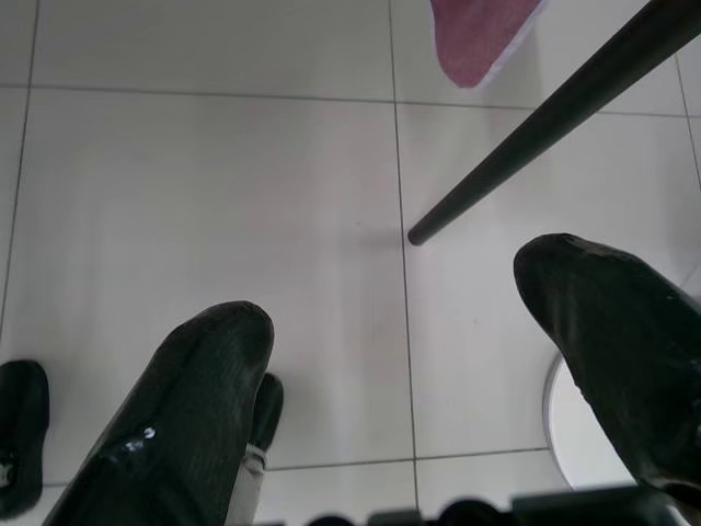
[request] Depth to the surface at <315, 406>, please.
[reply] 62.5 cm
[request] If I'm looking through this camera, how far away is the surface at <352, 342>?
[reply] 64.9 cm
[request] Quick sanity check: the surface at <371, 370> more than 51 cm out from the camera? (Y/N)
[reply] Y
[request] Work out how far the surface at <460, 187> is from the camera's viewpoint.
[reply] 42.2 cm
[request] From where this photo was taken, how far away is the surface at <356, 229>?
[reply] 67.5 cm
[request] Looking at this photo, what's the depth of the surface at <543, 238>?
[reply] 9.9 cm
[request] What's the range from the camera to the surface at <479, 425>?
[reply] 65.7 cm
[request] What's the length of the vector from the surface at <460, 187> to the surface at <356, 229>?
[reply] 27.1 cm
